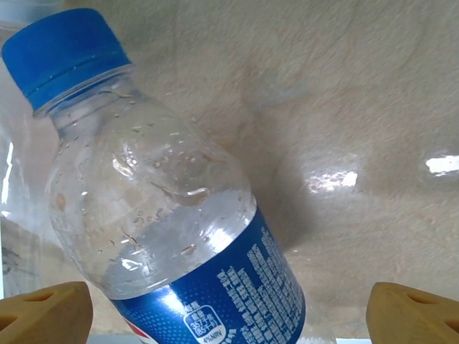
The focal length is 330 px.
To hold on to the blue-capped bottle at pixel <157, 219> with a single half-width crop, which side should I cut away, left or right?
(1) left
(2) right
2
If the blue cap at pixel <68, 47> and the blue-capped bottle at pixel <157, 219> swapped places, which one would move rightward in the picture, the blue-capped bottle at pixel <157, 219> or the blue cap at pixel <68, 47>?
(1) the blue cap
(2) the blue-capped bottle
1
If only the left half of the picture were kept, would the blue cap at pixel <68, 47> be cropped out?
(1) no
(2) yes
1
